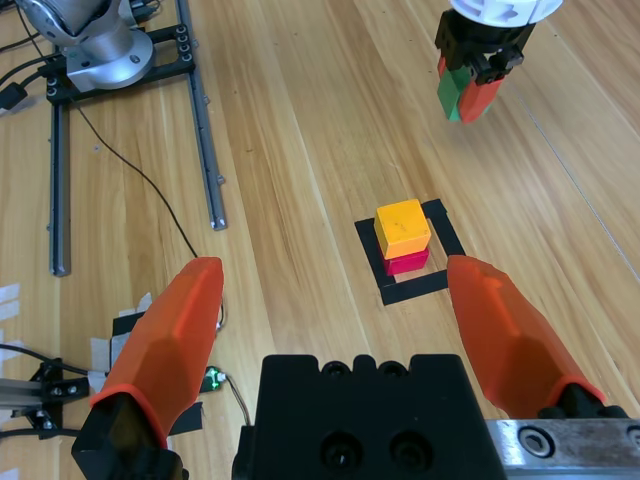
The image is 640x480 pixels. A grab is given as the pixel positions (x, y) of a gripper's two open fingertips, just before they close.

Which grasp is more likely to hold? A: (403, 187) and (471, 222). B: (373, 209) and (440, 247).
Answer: B

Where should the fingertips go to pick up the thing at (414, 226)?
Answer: [[394, 197], [409, 278]]

